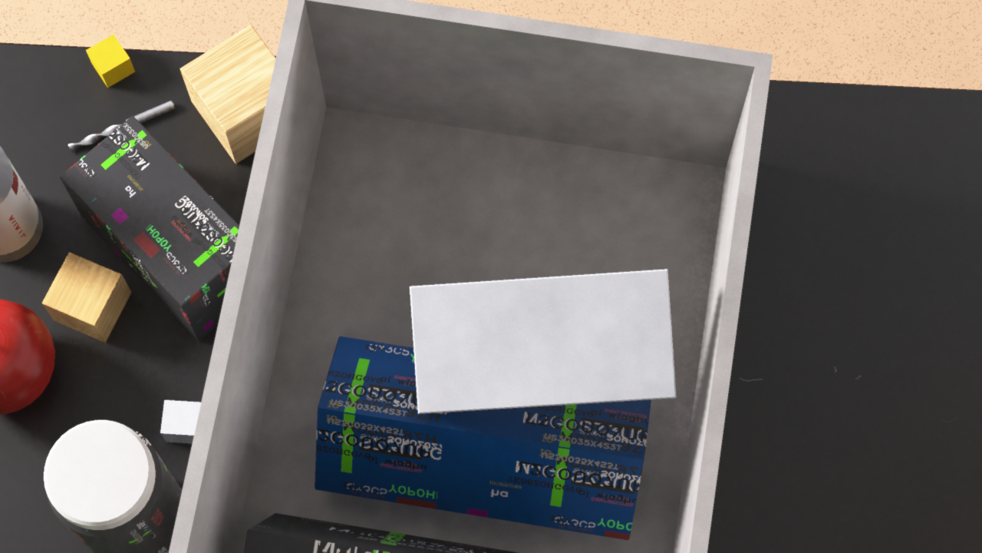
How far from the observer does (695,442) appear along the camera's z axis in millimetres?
1258

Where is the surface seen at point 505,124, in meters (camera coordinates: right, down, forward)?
(0.010, -0.104, 1.395)

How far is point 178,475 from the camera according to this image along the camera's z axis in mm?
1340

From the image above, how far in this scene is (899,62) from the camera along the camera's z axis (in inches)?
96.38

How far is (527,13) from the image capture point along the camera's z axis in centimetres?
247.0

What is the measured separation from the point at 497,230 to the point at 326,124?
0.142 meters

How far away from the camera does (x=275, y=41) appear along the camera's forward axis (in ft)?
8.070

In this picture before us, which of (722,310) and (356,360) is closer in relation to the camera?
(722,310)

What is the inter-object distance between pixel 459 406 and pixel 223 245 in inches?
8.09

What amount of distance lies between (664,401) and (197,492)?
34.2cm

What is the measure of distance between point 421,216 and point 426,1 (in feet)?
3.681

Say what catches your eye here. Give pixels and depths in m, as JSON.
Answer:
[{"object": "cube", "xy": [232, 90], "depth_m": 1.365}]

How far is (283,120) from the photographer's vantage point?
125.1 centimetres

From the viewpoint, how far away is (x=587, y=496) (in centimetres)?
126.7

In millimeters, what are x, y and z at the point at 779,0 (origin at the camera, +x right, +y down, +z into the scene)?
(350, -335, 2475)

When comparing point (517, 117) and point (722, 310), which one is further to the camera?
point (517, 117)

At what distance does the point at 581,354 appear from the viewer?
3.949ft

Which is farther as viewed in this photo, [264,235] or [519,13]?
[519,13]
